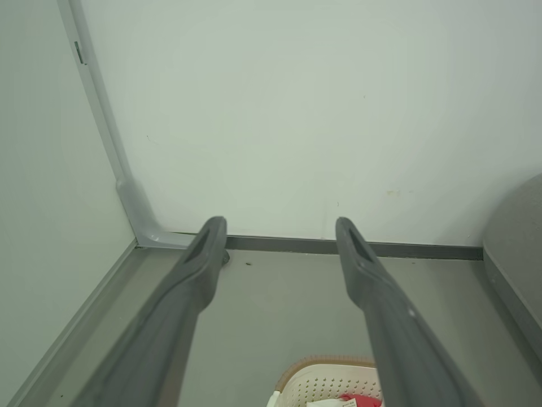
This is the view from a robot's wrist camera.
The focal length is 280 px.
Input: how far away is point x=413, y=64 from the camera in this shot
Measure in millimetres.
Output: ~511 millimetres
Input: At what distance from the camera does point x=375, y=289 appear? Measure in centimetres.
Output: ~8.8 centimetres
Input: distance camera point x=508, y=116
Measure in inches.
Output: ~21.3 inches
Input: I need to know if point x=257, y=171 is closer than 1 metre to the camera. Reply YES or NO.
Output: YES
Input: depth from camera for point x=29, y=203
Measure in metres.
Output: ~0.430 metres
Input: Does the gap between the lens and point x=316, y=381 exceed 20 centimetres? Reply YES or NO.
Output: YES
